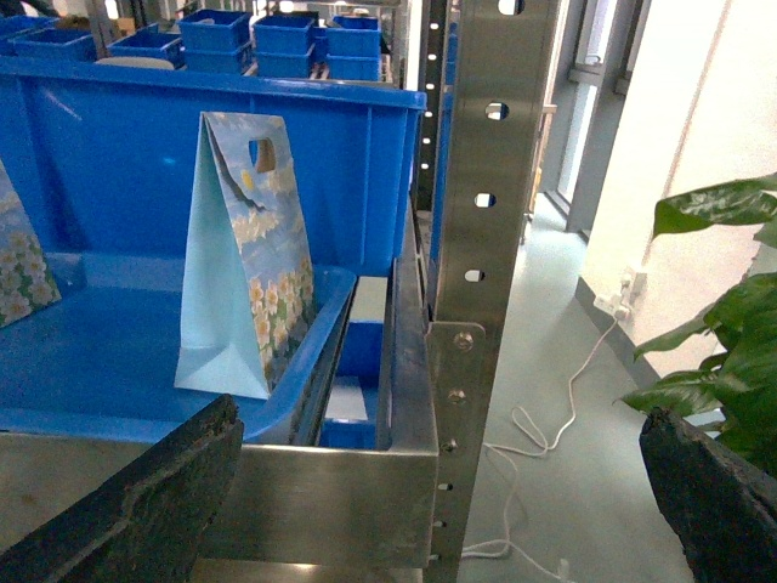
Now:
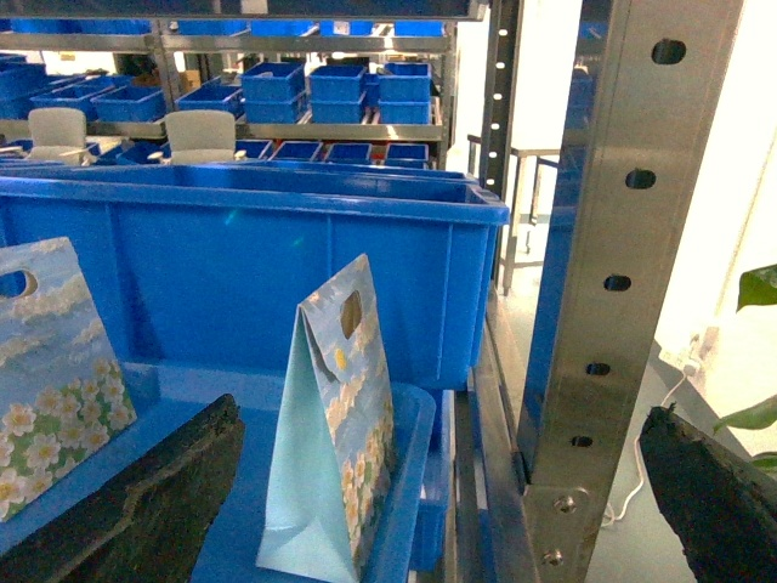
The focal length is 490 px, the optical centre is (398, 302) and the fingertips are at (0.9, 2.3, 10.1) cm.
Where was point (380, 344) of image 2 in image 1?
[298, 207]
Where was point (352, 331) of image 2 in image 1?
[264, 171]
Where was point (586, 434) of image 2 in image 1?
[480, 267]
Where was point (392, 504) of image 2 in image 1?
[306, 341]
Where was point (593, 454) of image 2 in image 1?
[486, 288]
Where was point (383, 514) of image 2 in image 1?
[298, 351]
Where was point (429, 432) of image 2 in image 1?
[347, 293]
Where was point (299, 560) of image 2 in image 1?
[215, 379]
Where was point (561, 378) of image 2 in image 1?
[454, 210]
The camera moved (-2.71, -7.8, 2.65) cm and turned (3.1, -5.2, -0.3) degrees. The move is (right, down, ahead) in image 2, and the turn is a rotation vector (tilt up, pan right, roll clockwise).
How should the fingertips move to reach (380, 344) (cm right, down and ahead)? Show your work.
In image 1: (298, 207)
Lens distortion: small
Corrected for the turn = (298, 207) rotated by (-3.1, 5.2, 0.3) degrees = (345, 235)
Parallax in y = 235 - 344 = -109 px
Pixels from centre = 235 - 302 = -67 px
Depth = (focal length * move down - pixels from centre * move ahead) / parallax = (490 * (-7.8) - (-67) * 2.65) / (-109) = (-3822 - (-177.55)) / (-109) = -3644.45 / (-109) = 33.4 cm
Right of the camera = (x - centre x) * depth / focal length = (380 - 398) * 33.4 / 490 = -1.2 cm
Down from the camera = (y - centre y) * depth / focal length = (344 - 302) * 33.4 / 490 = 2.9 cm
Offset = (right, down, depth) - fingertips = (-1.2, 2.9, 33.4) - (0.9, 2.3, 10.1) = (-2.1, 0.6, 23.3) cm
Between the fingers? no
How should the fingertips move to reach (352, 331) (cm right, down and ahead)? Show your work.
In image 1: (264, 171)
Lens distortion: small
Corrected for the turn = (264, 171) rotated by (-3.1, 5.2, 0.3) degrees = (313, 201)
Parallax in y = 201 - 331 = -130 px
Pixels from centre = 201 - 302 = -101 px
Depth = (focal length * move down - pixels from centre * move ahead) / parallax = (490 * (-7.8) - (-101) * 2.65) / (-130) = (-3822 - (-267.65)) / (-130) = -3554.35 / (-130) = 27.3 cm
Right of the camera = (x - centre x) * depth / focal length = (352 - 398) * 27.3 / 490 = -2.6 cm
Down from the camera = (y - centre y) * depth / focal length = (331 - 302) * 27.3 / 490 = 1.6 cm
Offset = (right, down, depth) - fingertips = (-2.6, 1.6, 27.3) - (0.9, 2.3, 10.1) = (-3.5, -0.7, 17.2) cm
Between the fingers? no
